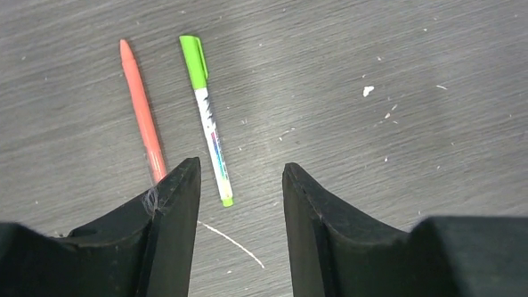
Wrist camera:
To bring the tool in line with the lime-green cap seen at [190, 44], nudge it left.
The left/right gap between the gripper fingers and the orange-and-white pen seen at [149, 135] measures 72 millimetres left.
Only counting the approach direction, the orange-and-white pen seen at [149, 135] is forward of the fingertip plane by 85 millimetres.
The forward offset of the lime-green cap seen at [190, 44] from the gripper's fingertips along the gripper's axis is 132 millimetres.
